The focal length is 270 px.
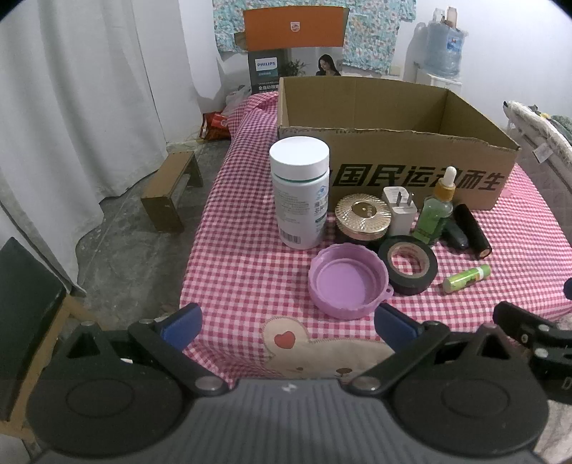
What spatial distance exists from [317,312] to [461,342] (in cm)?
16.2

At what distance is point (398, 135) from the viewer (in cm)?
23.3

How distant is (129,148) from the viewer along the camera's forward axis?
3.587 ft

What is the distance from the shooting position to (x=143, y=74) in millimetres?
1047

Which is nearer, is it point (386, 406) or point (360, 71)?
point (386, 406)

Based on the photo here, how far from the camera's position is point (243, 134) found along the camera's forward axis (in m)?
0.454

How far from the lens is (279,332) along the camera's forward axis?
0.729 ft

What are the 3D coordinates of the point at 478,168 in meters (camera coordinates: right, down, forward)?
(0.231, -0.091, 0.254)

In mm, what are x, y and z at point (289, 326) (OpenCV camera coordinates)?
(1, 72, 225)

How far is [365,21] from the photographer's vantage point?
1.267m

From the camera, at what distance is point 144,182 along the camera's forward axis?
1219 mm

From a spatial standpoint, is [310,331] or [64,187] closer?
[310,331]

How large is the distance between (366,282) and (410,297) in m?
0.048

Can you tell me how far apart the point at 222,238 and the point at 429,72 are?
1887 mm

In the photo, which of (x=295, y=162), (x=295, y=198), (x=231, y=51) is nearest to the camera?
(x=295, y=162)

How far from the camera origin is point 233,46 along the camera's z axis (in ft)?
4.798

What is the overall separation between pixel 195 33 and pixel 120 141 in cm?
74.7

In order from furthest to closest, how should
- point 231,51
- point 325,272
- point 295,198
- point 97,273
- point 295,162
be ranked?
point 231,51
point 97,273
point 325,272
point 295,198
point 295,162

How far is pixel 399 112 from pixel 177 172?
0.814m

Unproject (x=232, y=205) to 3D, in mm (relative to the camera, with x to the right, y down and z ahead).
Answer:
(-71, -49, 336)

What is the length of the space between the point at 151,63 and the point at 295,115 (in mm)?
1247

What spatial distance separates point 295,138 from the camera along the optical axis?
231 millimetres

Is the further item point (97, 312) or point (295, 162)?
point (97, 312)
